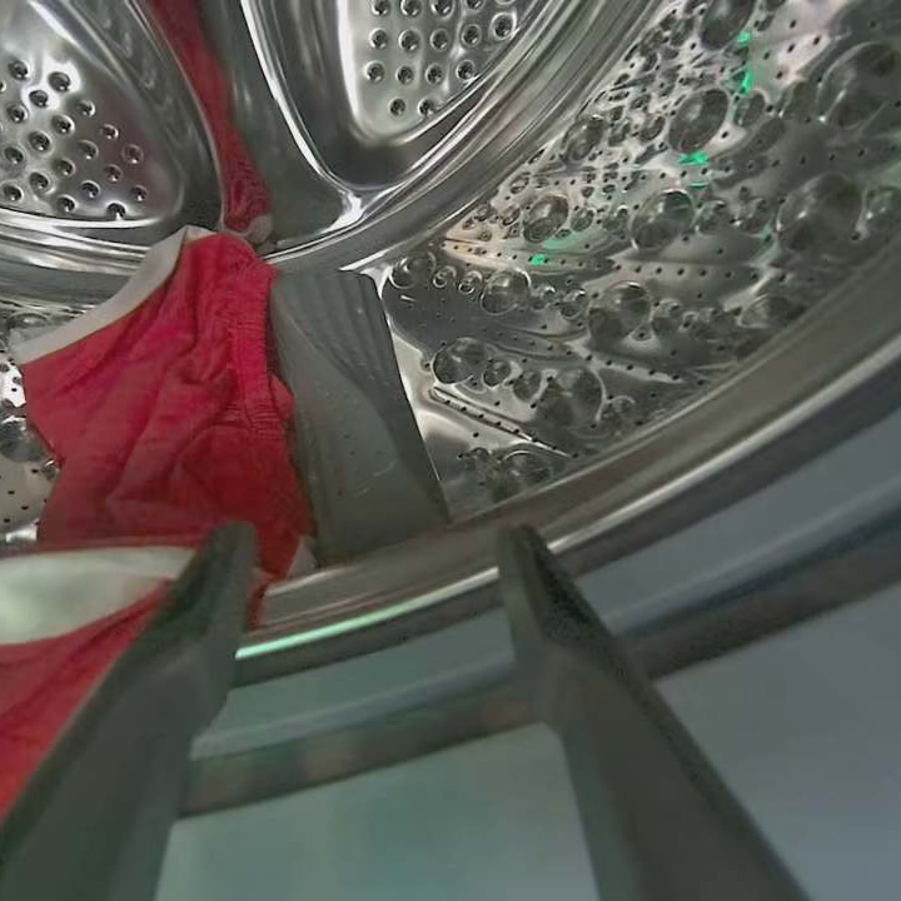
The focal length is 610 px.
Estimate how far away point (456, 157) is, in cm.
31.6
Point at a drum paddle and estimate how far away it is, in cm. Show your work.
Pixel: (349, 412)
Opposite edges: (294, 418), (404, 393)
Apparent span = √((404 - 294)² + (418 - 393)²) = 113 px
Actual span ≈ 5.2 cm
Depth = focal length · actual span / apparent span = 610 · 5.2 / 113 = 28.1 cm
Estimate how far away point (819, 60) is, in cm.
21.4
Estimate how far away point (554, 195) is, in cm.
29.6
